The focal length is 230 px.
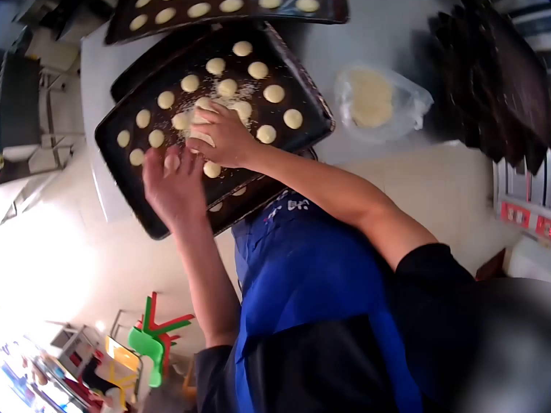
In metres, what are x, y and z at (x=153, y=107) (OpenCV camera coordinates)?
(-0.344, -0.278, 0.522)

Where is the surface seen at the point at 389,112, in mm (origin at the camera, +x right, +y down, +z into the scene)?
(351, -287, 582)

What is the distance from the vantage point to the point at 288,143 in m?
0.573

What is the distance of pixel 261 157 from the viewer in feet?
1.327

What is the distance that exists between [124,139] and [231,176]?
1.143 feet

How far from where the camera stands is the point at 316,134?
1.844 feet

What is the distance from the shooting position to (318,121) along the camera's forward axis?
1.812 ft

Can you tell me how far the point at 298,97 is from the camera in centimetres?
54.2

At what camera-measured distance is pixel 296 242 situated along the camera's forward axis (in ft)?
1.230

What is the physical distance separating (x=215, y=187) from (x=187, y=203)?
265mm

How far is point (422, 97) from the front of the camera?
0.478 meters

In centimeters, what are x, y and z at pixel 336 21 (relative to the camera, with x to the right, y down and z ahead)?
(13.5, -40.2, 35.2)

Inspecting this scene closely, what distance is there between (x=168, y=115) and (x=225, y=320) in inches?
20.80

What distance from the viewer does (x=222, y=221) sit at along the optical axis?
2.175 ft

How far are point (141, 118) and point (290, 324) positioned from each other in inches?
24.50

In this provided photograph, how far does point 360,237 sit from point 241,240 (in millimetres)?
331

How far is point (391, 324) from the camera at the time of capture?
0.184m

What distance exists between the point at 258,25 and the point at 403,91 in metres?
0.464
